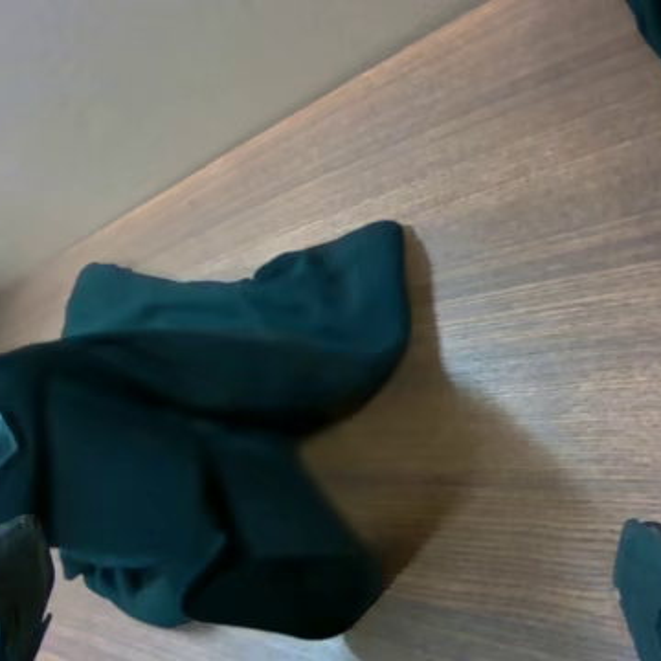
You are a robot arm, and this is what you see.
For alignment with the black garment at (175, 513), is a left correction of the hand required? yep
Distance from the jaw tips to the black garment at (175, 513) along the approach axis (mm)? about 111 mm
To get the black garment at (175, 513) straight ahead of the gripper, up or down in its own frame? down
